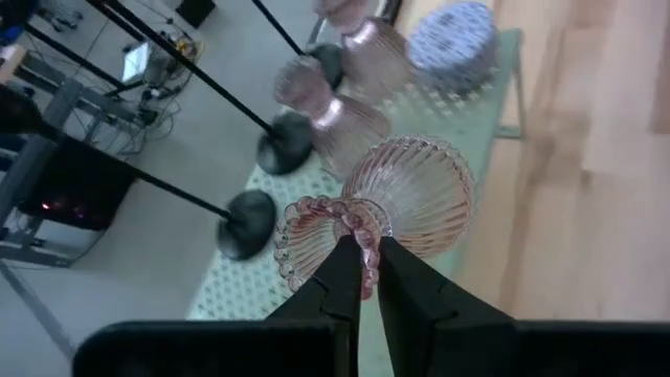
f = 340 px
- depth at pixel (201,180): 6 ft.
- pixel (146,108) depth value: 8 ft.
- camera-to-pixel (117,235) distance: 7 ft.
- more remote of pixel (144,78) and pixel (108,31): Pixel (108,31).
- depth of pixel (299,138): 1 ft.
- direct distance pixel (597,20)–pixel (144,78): 9 ft.
